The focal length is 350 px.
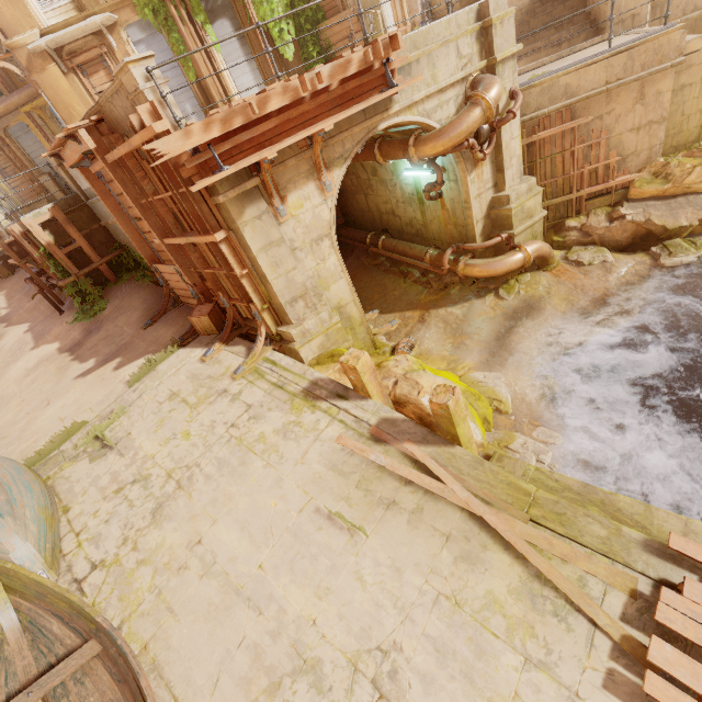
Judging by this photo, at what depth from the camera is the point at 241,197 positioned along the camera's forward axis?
6527 mm

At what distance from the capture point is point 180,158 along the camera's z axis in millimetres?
5844

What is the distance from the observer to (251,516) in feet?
18.5

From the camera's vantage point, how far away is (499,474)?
5.28 metres

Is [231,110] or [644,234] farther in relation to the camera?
[644,234]

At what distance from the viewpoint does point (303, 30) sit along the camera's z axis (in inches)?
579

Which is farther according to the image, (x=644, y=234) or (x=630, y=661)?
(x=644, y=234)

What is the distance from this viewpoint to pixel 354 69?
607 cm

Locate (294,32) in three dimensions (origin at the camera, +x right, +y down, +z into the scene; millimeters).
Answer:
(-2356, -13291, 14641)

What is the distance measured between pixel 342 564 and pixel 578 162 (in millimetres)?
11554

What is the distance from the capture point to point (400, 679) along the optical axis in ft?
12.9

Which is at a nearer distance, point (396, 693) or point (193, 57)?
point (396, 693)

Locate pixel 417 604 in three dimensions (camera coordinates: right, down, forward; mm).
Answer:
(824, 3154, 4359)

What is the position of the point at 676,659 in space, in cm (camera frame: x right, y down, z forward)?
(321, 305, 346)

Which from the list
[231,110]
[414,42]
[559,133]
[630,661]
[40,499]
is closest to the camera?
[630,661]

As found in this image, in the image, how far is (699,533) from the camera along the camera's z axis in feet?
15.3

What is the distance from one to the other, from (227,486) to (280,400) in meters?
1.84

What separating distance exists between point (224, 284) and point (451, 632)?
8016 mm

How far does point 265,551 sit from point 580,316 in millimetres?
9115

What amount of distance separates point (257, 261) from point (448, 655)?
22.5 ft

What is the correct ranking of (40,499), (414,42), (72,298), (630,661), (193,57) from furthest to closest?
(193,57), (72,298), (414,42), (40,499), (630,661)

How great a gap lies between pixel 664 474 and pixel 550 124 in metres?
8.73

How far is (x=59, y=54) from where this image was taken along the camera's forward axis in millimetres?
12891
